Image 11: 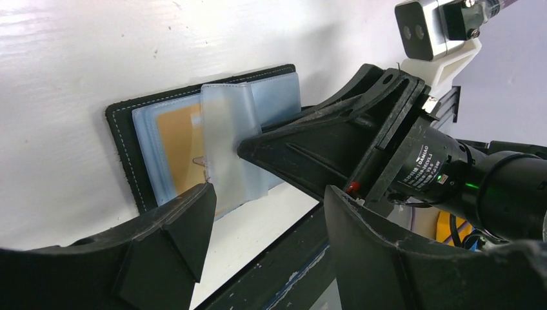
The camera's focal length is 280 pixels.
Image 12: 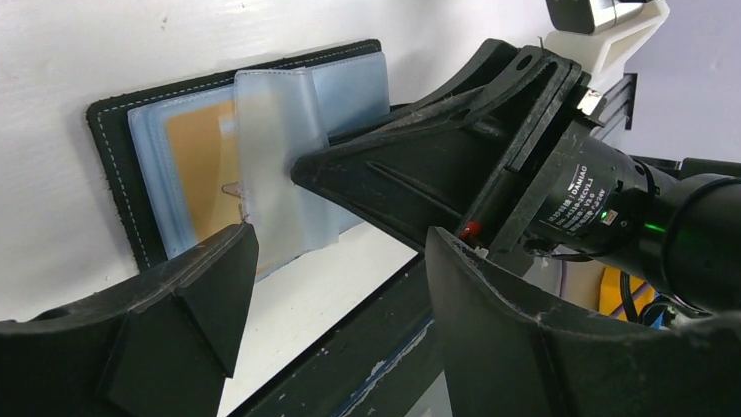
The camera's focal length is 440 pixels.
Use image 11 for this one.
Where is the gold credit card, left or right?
left
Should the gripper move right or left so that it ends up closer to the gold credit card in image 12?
left
